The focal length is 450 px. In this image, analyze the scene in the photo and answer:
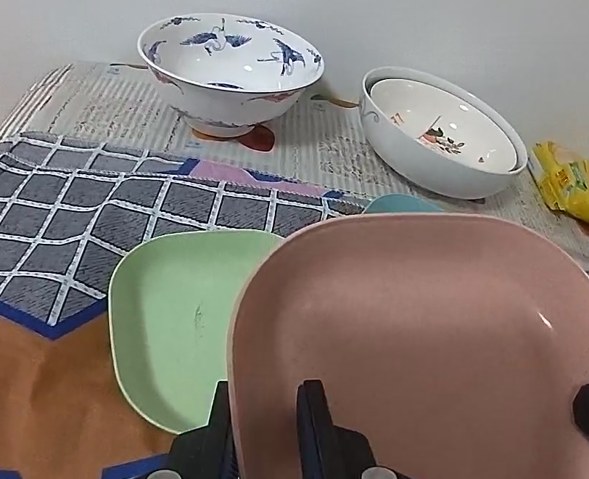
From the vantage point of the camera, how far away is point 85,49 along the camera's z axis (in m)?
0.48

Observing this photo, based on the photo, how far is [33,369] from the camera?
0.22 m

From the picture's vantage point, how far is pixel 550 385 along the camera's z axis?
143 millimetres

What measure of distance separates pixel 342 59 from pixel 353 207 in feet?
0.77

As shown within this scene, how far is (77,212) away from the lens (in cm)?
31.4

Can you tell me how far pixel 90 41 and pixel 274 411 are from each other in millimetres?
523

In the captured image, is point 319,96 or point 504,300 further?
point 319,96

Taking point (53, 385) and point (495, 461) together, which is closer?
point (495, 461)

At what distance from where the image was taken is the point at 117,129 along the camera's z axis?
1.329ft

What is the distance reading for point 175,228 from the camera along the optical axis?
322 mm

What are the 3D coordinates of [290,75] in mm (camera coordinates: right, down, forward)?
(-3, -175, 456)

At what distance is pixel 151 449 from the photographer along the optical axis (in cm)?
21.9

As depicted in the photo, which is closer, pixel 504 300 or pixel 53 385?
pixel 504 300

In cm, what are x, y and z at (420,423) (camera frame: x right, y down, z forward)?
(4.1, 5.8, 13.2)

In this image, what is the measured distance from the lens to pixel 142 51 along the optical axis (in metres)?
0.37

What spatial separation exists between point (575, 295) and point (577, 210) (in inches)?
17.10

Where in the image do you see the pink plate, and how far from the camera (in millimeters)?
(421, 358), 145 millimeters

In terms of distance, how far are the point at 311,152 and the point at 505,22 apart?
31.1 centimetres
